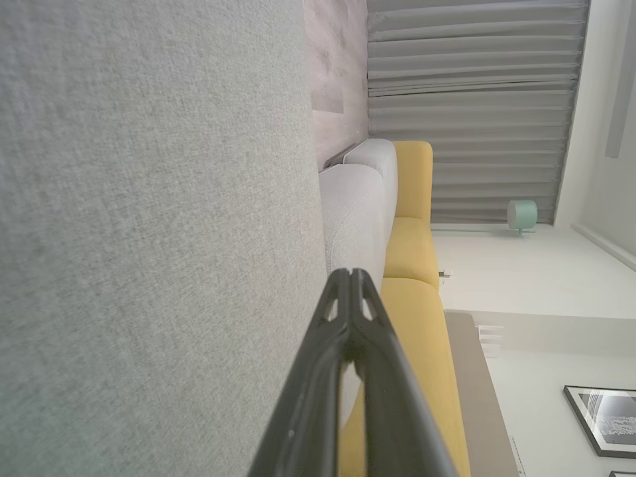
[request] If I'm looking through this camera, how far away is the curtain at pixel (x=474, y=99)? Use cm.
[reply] Approximately 315cm
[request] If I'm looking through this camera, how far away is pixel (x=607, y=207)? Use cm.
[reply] Approximately 274cm
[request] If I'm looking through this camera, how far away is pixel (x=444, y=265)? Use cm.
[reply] Approximately 258cm
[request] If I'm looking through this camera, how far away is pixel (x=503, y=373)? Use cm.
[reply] Approximately 175cm
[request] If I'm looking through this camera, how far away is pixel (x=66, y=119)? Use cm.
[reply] Approximately 11cm
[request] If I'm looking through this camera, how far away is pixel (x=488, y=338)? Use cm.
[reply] Approximately 195cm
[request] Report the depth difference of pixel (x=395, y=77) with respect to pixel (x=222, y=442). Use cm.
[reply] Approximately 309cm
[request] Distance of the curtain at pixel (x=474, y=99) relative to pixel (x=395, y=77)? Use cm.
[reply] Approximately 82cm
